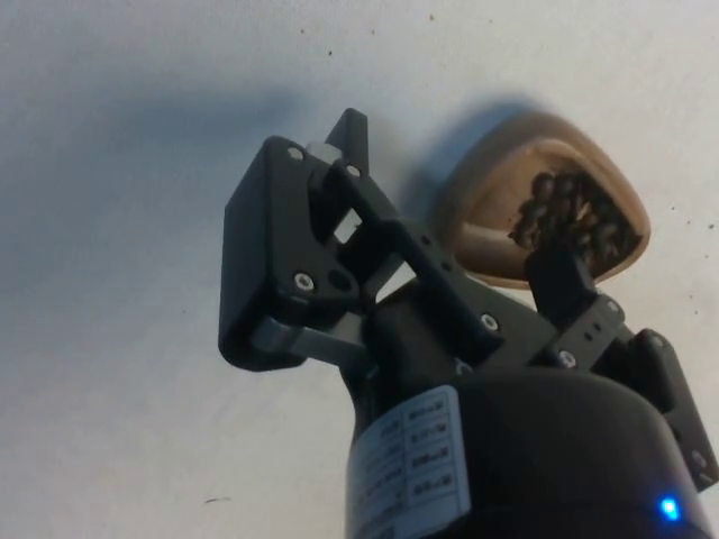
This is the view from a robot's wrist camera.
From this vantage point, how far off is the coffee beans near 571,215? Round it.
29 centimeters
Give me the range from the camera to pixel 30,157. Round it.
26 centimeters
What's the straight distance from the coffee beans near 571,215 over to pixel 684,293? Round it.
10 centimeters
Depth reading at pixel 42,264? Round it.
30 centimeters
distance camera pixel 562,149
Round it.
26 centimeters
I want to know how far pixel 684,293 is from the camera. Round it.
34 centimeters
